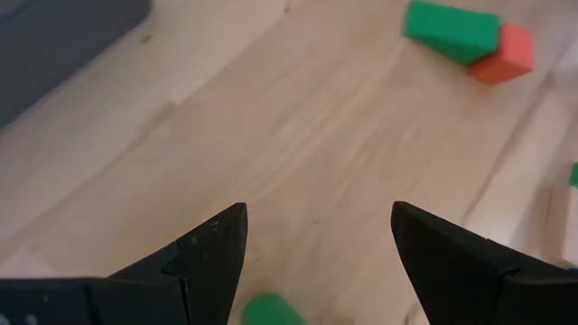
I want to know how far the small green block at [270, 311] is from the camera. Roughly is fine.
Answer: 159 mm
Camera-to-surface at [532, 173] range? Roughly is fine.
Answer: 242 mm
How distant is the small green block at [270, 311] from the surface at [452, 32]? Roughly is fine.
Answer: 221 mm
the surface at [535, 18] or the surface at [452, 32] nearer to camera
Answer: the surface at [452, 32]
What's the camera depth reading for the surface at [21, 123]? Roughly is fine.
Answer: 129 mm
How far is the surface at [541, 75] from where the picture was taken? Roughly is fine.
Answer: 260 mm
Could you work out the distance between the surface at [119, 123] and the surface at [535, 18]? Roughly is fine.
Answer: 350 mm
